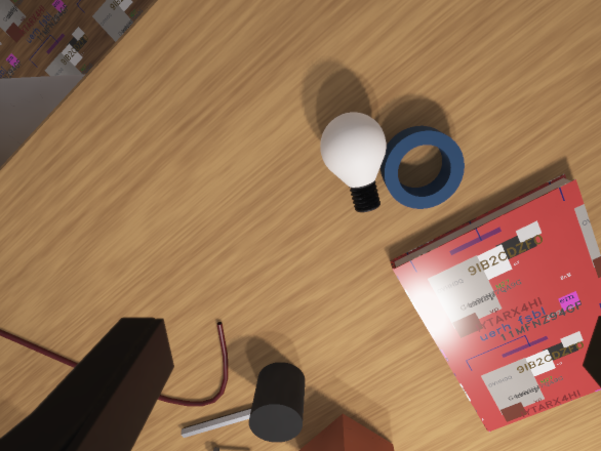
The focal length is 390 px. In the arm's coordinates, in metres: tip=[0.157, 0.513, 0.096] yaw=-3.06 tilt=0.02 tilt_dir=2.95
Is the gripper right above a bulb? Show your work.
Bulb: at (355, 156)
Spot straight below the gripper: (345, 172)
Error right in the picture ≈ 0.005 m
Error up in the picture ≈ 0.010 m
Picture right, in the arm's axes = (cos(yaw), sin(yaw)) = (cos(-3.06), sin(-3.06)) = (-0.997, -0.082)
Picture up, in the arm's axes = (-sin(yaw), cos(yaw)) = (0.082, -0.997)
Move = error right * picture right + error up * picture up = 0.005 * (-0.997, -0.082) + 0.010 * (0.082, -0.997) = (-0.004, -0.010) m
Target = tip + move = (0.157, 0.513) + (-0.004, -0.010) = (0.153, 0.503) m
Distance to move = sqrt((-0.004)^2 + (-0.010)^2) = 0.011 m
Lined up (within 0.02 m)? 0.011 < 0.02, so yes
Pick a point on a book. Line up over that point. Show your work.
Book: at (514, 301)
Spot straight below the gripper: (345, 172)
Error right in the picture ≈ 0.123 m
Error up in the picture ≈ -0.102 m
Picture right, in the arm's axes = (cos(yaw), sin(yaw)) = (cos(-3.06), sin(-3.06)) = (-0.997, -0.082)
Picture up, in the arm's axes = (-sin(yaw), cos(yaw)) = (0.082, -0.997)
Move = error right * picture right + error up * picture up = 0.123 * (-0.997, -0.082) + (-0.102) * (0.082, -0.997) = (-0.131, 0.092) m
Target = tip + move = (0.157, 0.513) + (-0.131, 0.092) = (0.026, 0.605) m
Distance to move = sqrt((-0.131)^2 + 0.092^2) = 0.160 m
Already lined up (within 0.02 m)? 0.160 >= 0.02, so no
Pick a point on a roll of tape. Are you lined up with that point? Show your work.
Roll of tape: at (442, 179)
Spot straight below the gripper: (345, 172)
Error right in the picture ≈ 0.061 m
Error up in the picture ≈ -0.012 m
Picture right, in the arm's axes = (cos(yaw), sin(yaw)) = (cos(-3.06), sin(-3.06)) = (-0.997, -0.082)
Picture up, in the arm's axes = (-sin(yaw), cos(yaw)) = (0.082, -0.997)
Move = error right * picture right + error up * picture up = 0.061 * (-0.997, -0.082) + (-0.012) * (0.082, -0.997) = (-0.062, 0.007) m
Target = tip + move = (0.157, 0.513) + (-0.062, 0.007) = (0.095, 0.520) m
Distance to move = sqrt((-0.062)^2 + 0.007^2) = 0.062 m
Lined up (within 0.02 m)? 0.062 >= 0.02, so no
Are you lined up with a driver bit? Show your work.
Driver bit: at (215, 422)
Spot straight below the gripper: (345, 172)
Error right in the picture ≈ -0.111 m
Error up in the picture ≈ -0.229 m
Picture right, in the arm's axes = (cos(yaw), sin(yaw)) = (cos(-3.06), sin(-3.06)) = (-0.997, -0.082)
Picture up, in the arm's axes = (-sin(yaw), cos(yaw)) = (0.082, -0.997)
Move = error right * picture right + error up * picture up = -0.111 * (-0.997, -0.082) + (-0.229) * (0.082, -0.997) = (0.092, 0.237) m
Target = tip + move = (0.157, 0.513) + (0.092, 0.237) = (0.249, 0.750) m
Distance to move = sqrt(0.092^2 + 0.237^2) = 0.254 m
Lined up (within 0.02 m)? 0.254 >= 0.02, so no
